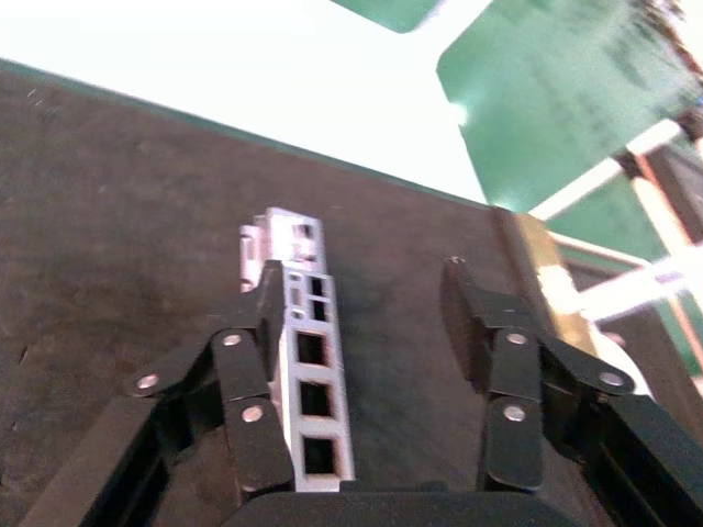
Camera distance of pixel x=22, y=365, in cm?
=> Pixel x=22, y=365 sits about 14.9 cm away.
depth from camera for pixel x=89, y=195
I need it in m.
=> Around 0.185 m.
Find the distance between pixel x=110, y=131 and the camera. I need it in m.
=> It's 0.203 m away.
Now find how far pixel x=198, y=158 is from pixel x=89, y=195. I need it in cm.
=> Approximately 5.5 cm.
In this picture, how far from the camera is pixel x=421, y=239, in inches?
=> Estimated at 11.7 in.
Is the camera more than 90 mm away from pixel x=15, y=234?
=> Yes.
